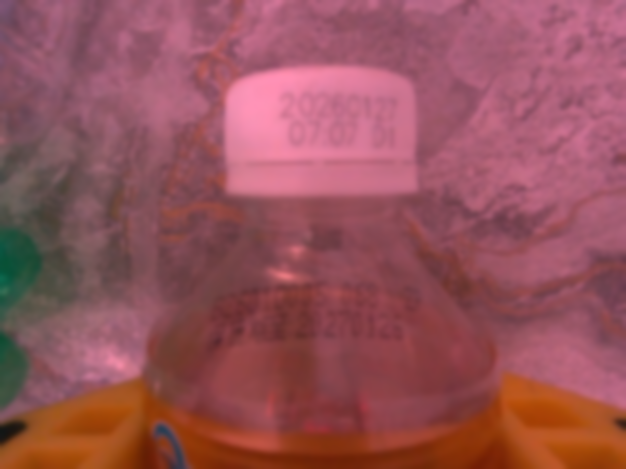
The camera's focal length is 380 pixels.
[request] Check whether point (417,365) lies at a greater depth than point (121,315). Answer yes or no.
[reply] no
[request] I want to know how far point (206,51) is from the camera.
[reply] 3 inches
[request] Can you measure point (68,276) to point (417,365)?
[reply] 3 inches
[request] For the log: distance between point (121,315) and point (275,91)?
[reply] 3 inches
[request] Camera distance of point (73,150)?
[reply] 4 inches
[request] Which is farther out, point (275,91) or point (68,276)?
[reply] point (68,276)
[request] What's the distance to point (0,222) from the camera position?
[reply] 4 inches
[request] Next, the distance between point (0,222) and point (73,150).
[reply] 1 inch
